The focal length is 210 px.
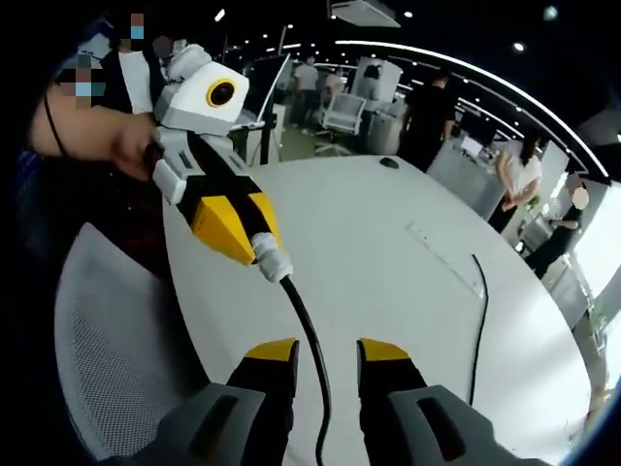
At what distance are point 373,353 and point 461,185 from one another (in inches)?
45.67

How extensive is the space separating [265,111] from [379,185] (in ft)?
1.688

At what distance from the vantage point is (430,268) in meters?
0.450

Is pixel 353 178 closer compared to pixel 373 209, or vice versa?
pixel 373 209

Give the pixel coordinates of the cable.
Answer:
(309, 331)

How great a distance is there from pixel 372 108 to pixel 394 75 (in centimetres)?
183.6

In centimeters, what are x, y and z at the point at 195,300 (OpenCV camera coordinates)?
(-19.9, 9.4, 27.6)

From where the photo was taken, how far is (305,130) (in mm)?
3678

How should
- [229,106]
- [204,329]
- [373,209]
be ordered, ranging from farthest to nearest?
[373,209]
[204,329]
[229,106]

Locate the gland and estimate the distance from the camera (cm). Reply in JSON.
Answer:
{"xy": [270, 256], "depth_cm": 12.1}

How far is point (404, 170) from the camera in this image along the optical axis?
3.067 ft

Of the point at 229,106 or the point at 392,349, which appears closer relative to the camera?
the point at 392,349

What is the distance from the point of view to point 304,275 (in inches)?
14.35

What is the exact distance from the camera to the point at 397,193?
700 mm

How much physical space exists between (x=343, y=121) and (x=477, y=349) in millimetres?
2814

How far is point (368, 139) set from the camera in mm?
3264

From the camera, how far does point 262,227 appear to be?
0.134 meters

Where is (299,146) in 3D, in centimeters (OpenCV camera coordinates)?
(-32.0, -148.1, 293.6)

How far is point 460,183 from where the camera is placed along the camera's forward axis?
90.2 centimetres
